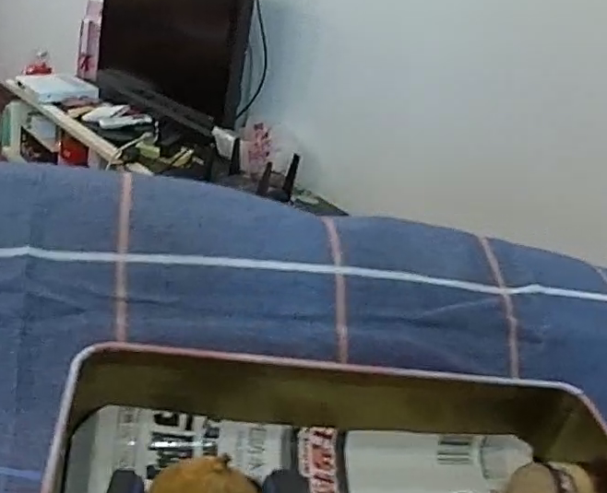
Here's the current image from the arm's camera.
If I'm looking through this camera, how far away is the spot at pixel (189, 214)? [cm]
About 23.7 centimeters from the camera.
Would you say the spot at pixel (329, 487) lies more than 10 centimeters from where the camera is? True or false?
true
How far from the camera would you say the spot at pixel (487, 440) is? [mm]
Looks like 226 millimeters.
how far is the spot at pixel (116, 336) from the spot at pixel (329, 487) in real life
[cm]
Straight line: 9.9 centimeters.
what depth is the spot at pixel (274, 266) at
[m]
It's about 0.235 meters away.
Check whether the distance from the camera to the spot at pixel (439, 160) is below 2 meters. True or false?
true
